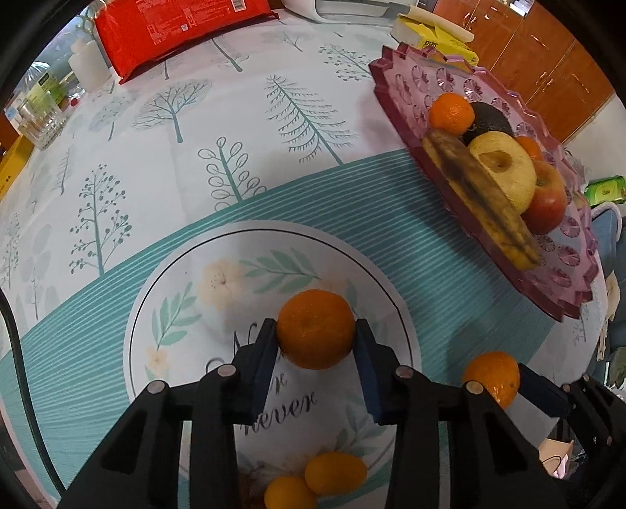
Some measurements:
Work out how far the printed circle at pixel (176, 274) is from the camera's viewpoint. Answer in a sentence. The depth at the printed circle at pixel (176, 274) is 14.2 cm.
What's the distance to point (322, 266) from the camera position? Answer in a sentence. Relative to the camera, point (322, 266) sits at a depth of 15.0 cm.
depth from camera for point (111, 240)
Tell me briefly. From the lens, point (111, 240) is about 14.3 cm away.
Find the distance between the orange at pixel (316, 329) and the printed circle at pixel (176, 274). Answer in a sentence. The orange at pixel (316, 329) and the printed circle at pixel (176, 274) are 10.2 cm apart.
